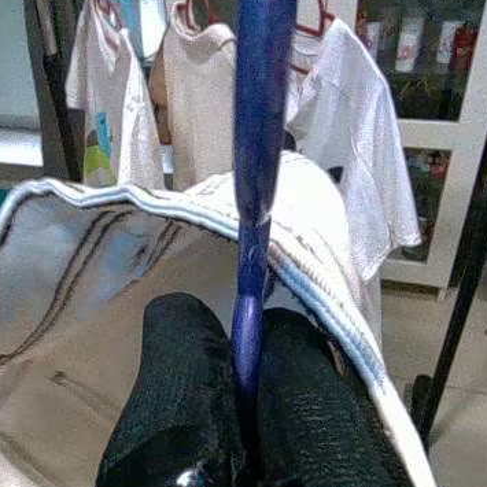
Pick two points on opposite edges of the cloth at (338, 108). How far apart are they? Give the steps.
Actual size ≈ 30.0 cm
Edge pixels: (304, 34), (402, 244)
Size in the image = √((402 - 304)² + (244 - 34)²) = 232 px
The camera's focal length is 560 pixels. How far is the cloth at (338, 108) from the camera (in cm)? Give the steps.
Depth = focal length · actual size / size in the image = 560 · 30.0 / 232 = 72.4 cm
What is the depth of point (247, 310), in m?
0.08
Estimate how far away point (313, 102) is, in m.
0.72
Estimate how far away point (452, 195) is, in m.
1.21
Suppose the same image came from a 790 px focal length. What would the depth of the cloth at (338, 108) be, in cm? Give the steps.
Depth = focal length · actual size / size in the image = 790 · 30.0 / 232 = 102.2 cm
